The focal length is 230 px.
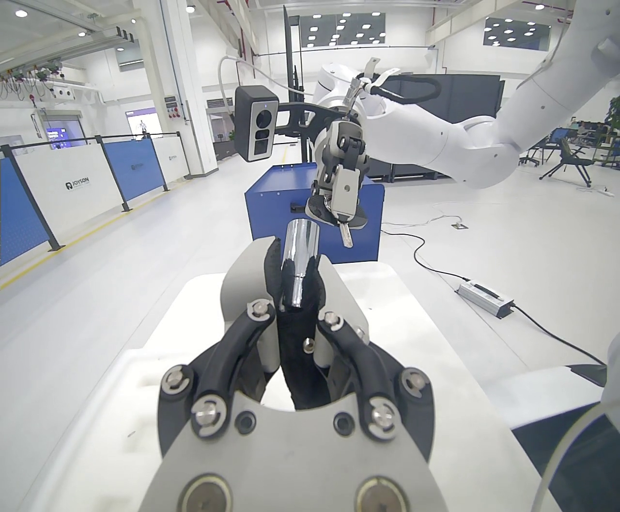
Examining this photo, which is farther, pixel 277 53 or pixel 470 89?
pixel 277 53

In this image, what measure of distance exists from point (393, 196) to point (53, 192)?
461.8 cm

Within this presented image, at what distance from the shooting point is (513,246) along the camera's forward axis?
76.09 inches

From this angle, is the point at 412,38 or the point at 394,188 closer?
the point at 394,188

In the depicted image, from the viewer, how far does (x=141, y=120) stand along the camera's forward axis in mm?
5226

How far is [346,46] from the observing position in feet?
18.28

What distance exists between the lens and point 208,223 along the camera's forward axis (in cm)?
298.5

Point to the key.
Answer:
(346, 235)

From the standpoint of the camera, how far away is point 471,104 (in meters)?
3.24

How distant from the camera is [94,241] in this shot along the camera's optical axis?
9.284ft

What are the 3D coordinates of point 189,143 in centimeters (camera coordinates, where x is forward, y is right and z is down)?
(531.3, -250.9, -273.6)

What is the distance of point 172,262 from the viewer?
211.6 centimetres

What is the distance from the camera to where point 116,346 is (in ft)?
4.14

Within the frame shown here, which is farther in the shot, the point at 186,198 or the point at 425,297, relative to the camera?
the point at 186,198

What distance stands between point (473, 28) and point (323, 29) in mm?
3677

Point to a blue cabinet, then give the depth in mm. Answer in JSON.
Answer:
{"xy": [274, 223], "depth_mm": 719}

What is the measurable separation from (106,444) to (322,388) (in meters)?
0.35

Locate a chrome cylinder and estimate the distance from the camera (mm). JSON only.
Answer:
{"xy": [300, 262], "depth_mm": 117}

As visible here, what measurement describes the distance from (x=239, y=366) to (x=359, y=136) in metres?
0.25

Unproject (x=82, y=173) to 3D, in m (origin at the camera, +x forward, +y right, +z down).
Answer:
(3.133, -3.065, -1.248)
